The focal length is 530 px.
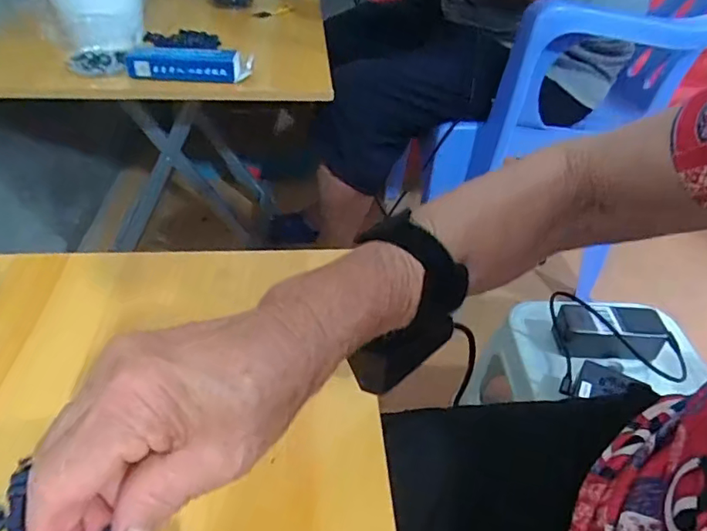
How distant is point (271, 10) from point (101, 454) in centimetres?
91.5

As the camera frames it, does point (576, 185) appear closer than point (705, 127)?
No

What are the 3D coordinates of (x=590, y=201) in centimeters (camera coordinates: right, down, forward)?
(13.7, -3.7, 30.4)

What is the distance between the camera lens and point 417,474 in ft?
1.541

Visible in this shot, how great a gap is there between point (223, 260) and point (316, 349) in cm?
24.2

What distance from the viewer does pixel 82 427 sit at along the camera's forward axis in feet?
0.595

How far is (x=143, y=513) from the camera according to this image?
0.205 m

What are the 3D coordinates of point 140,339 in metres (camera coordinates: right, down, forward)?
(-0.081, 0.028, 0.200)

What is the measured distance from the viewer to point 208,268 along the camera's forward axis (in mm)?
440

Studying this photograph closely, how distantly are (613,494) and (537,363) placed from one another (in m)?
0.363

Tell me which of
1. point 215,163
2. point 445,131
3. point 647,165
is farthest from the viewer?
point 215,163

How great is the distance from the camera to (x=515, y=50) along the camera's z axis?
2.427ft

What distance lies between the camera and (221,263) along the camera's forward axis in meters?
0.444

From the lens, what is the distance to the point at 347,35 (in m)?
0.969

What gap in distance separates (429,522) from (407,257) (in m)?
0.299

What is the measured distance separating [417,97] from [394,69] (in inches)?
2.18

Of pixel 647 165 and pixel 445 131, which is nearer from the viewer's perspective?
pixel 647 165

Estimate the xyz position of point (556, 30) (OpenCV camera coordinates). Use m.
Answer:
(0.255, -0.295, 0.662)

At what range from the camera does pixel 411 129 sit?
85.6 cm

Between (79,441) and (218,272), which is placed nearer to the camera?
(79,441)

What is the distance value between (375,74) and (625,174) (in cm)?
56.1

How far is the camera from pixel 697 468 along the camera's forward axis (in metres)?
0.262

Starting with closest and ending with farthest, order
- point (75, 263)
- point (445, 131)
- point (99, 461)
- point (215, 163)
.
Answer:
point (99, 461), point (75, 263), point (445, 131), point (215, 163)
